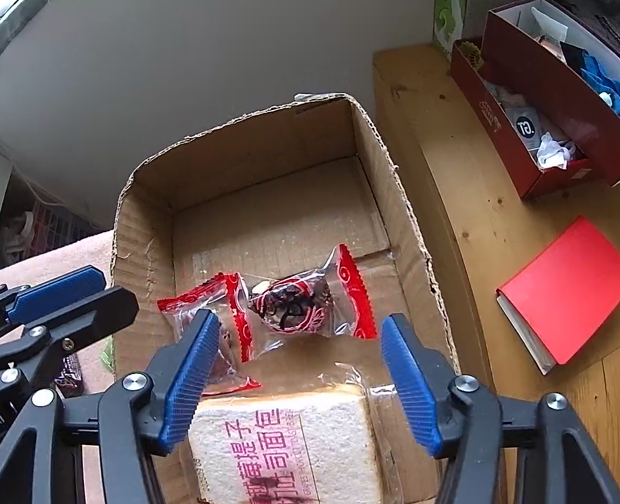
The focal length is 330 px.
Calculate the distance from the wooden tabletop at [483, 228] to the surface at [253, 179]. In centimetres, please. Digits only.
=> 37.4
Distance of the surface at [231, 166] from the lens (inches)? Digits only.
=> 8.9
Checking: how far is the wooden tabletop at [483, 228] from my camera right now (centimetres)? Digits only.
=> 45.3
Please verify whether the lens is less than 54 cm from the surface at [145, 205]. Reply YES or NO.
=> YES
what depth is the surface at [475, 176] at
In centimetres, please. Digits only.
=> 48.0
